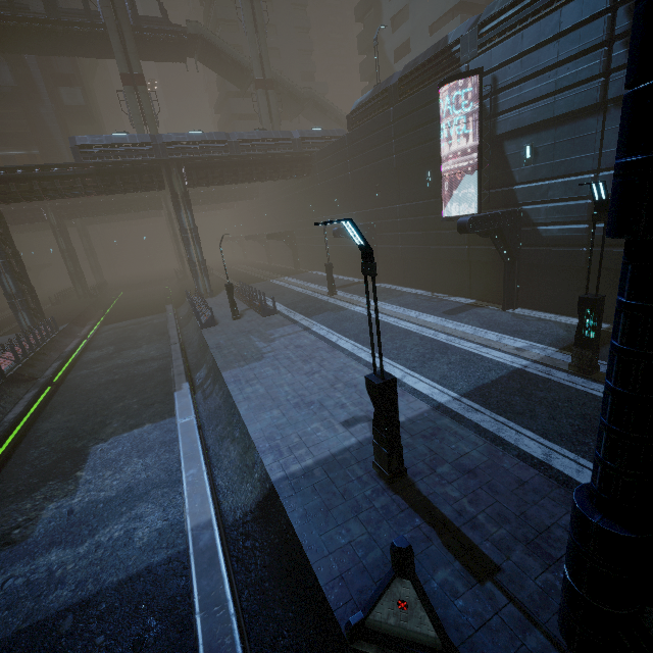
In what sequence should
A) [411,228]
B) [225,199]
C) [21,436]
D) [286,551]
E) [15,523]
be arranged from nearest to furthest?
[286,551] < [15,523] < [21,436] < [411,228] < [225,199]

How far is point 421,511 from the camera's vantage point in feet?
21.1

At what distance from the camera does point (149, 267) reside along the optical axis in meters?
79.6

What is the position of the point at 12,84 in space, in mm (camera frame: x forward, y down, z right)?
(37000, -27461, -35555)

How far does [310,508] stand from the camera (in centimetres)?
687

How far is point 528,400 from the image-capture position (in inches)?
369

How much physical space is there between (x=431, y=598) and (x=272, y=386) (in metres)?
8.44

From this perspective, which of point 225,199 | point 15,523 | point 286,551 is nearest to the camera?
point 286,551

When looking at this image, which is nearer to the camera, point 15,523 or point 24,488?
point 15,523

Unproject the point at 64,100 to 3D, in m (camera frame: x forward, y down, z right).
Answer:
(43.59, -30.18, -34.94)

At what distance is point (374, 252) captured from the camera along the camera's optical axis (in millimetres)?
26406

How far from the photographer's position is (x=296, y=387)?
12.0 m

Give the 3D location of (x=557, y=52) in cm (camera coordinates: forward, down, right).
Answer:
(1263, -1060, 894)

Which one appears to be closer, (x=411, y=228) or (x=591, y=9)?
(x=591, y=9)

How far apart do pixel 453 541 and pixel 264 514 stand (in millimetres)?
4141

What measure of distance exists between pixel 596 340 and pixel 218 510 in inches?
462

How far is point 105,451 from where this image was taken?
462 inches

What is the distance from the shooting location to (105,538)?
8.19 metres

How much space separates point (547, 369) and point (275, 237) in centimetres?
3503

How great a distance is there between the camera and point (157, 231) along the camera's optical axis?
78500 millimetres

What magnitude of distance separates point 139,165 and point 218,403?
922 inches

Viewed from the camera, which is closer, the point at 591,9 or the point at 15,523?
the point at 15,523

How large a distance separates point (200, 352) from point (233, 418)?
29.3 ft
